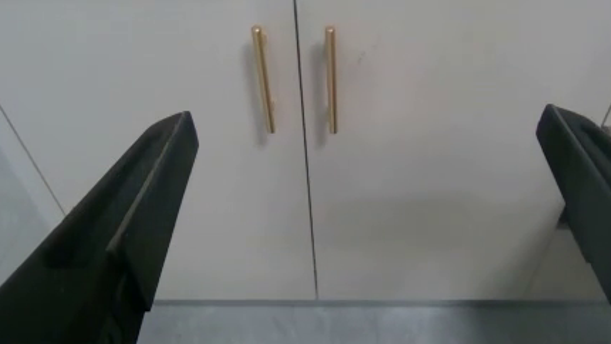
Pixel (x=552, y=39) appears at a camera distance of 19.2 inches.
How much farther pixel (x=85, y=144) is than pixel (x=117, y=7) from the camera: 5.3 inches.
Out of pixel (x=299, y=225) and pixel (x=166, y=61), the one further from the camera is pixel (x=299, y=225).
The distance of pixel (x=117, y=7) from pixel (x=299, y=225) is about 15.5 inches.
The distance from the camera to pixel (x=120, y=111) comes out to 22.5 inches.
